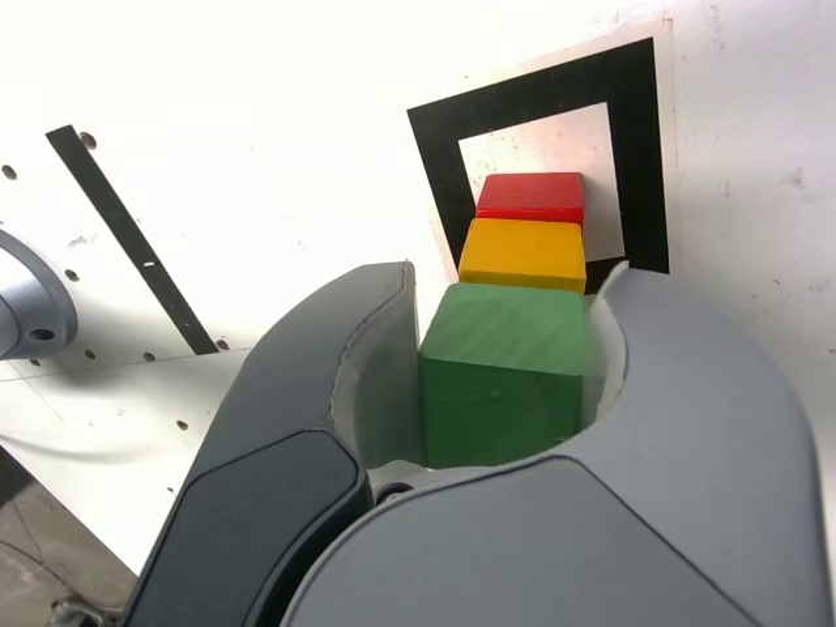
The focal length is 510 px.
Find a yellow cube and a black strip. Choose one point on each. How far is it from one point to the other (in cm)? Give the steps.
Yellow cube: at (527, 254), depth ≈ 17.0 cm
Black strip: at (73, 153), depth ≈ 26.7 cm
Gap in the image plane ≈ 22.7 cm
Depth gap = 26.7 − 17.0 = 9.7 cm
Distance = √(gap in the image plane² + depth gap²) = √(22.7² + 9.7²) = 24.7 cm
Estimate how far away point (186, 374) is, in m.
0.351
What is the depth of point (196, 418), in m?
0.378
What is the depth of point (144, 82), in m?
0.236
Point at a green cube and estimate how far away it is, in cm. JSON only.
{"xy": [503, 349], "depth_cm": 12.3}
